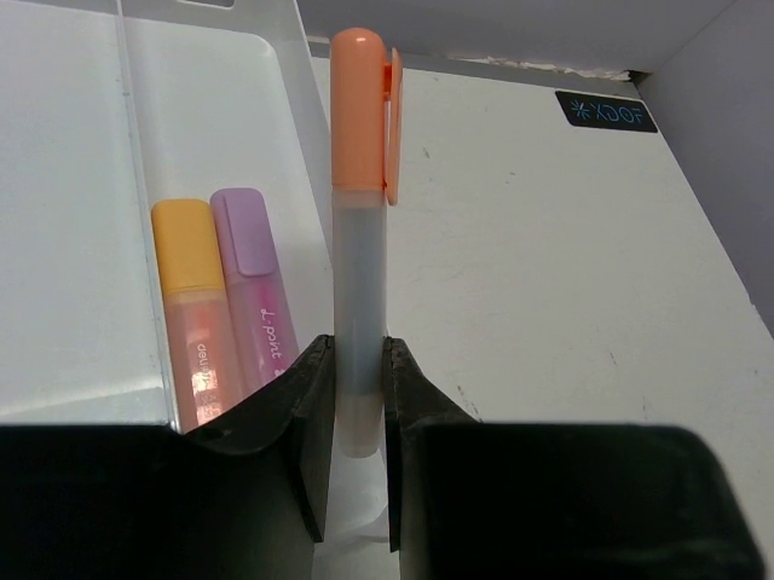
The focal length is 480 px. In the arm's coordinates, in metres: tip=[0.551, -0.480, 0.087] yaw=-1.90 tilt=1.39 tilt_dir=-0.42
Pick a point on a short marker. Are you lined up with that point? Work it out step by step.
Short marker: at (359, 230)
Going straight down, the gripper lands at: (360, 348)
Error right in the picture ≈ -0.016 m
Error up in the picture ≈ 0.018 m
Picture right, in the arm's axes = (cos(yaw), sin(yaw)) = (cos(-1.90), sin(-1.90)) = (-0.323, -0.946)
Picture up, in the arm's axes = (-sin(yaw), cos(yaw)) = (0.946, -0.323)
Move = error right × picture right + error up × picture up = -0.016 × (-0.323, -0.946) + 0.018 × (0.946, -0.323) = (0.022, 0.009) m
Target = tip + move = (0.551, -0.480) + (0.022, 0.009) = (0.573, -0.471) m
Distance to move = √(0.022² + 0.009²) = 0.024 m
Lined up (within 0.02 m)? 0.024 ≥ 0.02, so no
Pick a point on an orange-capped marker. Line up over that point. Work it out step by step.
Orange-capped marker: at (191, 308)
Going straight down, the gripper lands at: (360, 348)
Error right in the picture ≈ -0.051 m
Error up in the picture ≈ 0.023 m
Picture right, in the arm's axes = (cos(yaw), sin(yaw)) = (cos(-1.90), sin(-1.90)) = (-0.323, -0.946)
Picture up, in the arm's axes = (-sin(yaw), cos(yaw)) = (0.946, -0.323)
Move = error right × picture right + error up × picture up = -0.051 × (-0.323, -0.946) + 0.023 × (0.946, -0.323) = (0.038, 0.041) m
Target = tip + move = (0.551, -0.480) + (0.038, 0.041) = (0.589, -0.439) m
Distance to move = √(0.038² + 0.041²) = 0.056 m
Lined up already (within 0.02 m)? 0.056 ≥ 0.02, so no
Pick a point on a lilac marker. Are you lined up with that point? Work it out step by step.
Lilac marker: at (254, 290)
Going straight down, the gripper lands at: (360, 348)
Error right in the picture ≈ -0.029 m
Error up in the picture ≈ 0.036 m
Picture right, in the arm's axes = (cos(yaw), sin(yaw)) = (cos(-1.90), sin(-1.90)) = (-0.323, -0.946)
Picture up, in the arm's axes = (-sin(yaw), cos(yaw)) = (0.946, -0.323)
Move = error right × picture right + error up × picture up = -0.029 × (-0.323, -0.946) + 0.036 × (0.946, -0.323) = (0.043, 0.016) m
Target = tip + move = (0.551, -0.480) + (0.043, 0.016) = (0.594, -0.464) m
Distance to move = √(0.043² + 0.016²) = 0.046 m
Lined up (within 0.02 m)? 0.046 ≥ 0.02, so no
